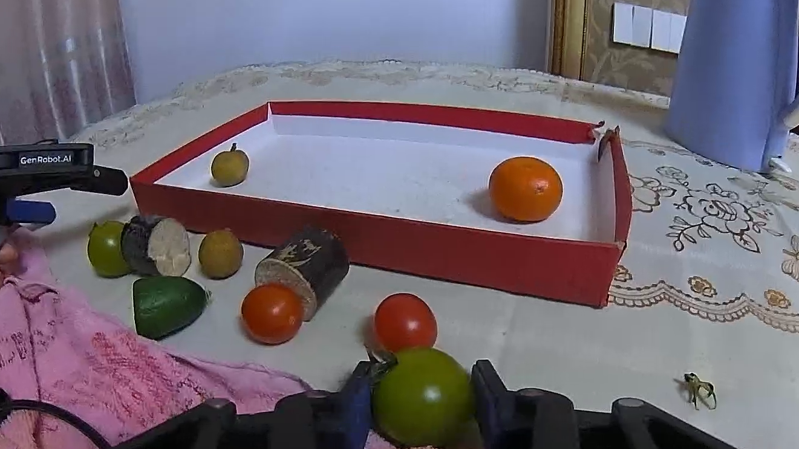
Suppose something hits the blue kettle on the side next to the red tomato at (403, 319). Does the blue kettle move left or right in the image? right
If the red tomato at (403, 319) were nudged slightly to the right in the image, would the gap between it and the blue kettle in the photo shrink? yes
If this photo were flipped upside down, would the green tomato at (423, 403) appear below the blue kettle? no
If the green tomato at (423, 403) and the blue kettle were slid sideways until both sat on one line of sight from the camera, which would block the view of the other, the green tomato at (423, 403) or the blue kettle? the green tomato
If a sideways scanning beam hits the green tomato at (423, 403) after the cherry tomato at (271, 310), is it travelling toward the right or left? right
